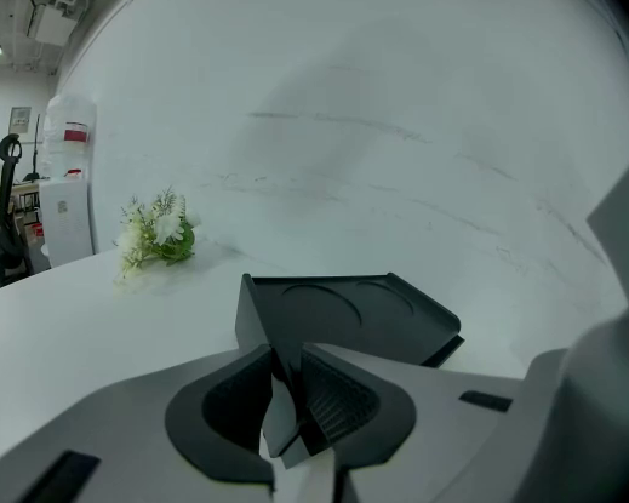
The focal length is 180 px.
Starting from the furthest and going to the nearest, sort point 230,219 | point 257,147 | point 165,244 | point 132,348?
point 230,219 → point 257,147 → point 165,244 → point 132,348

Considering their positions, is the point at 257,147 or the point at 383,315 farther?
the point at 257,147

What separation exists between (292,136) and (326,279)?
10.55 inches

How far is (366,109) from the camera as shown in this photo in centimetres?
26.9

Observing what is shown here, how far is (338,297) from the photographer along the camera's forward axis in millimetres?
186

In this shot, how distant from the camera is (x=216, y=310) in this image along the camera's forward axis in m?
0.213

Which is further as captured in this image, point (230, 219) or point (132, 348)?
point (230, 219)

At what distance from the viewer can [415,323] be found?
0.177 meters

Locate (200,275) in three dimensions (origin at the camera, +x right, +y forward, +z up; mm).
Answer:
(-190, 269, -40)

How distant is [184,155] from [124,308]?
1.288 feet

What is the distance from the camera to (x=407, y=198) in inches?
11.57

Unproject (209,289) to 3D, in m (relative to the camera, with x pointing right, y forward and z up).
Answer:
(-0.160, 0.247, -0.058)

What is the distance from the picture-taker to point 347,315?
16.2 centimetres

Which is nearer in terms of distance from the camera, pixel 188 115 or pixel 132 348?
pixel 132 348

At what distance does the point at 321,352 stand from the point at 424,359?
11.8cm

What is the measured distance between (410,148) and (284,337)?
331 millimetres

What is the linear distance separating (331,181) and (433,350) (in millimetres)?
285

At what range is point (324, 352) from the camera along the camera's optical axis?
90mm

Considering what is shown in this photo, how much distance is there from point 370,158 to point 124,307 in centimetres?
43.0

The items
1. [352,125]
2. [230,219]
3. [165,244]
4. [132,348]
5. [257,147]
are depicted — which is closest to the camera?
[132,348]

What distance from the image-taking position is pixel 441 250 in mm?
300

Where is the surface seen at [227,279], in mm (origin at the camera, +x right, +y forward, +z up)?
(-147, 284, -47)

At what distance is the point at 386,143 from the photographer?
27.9 centimetres
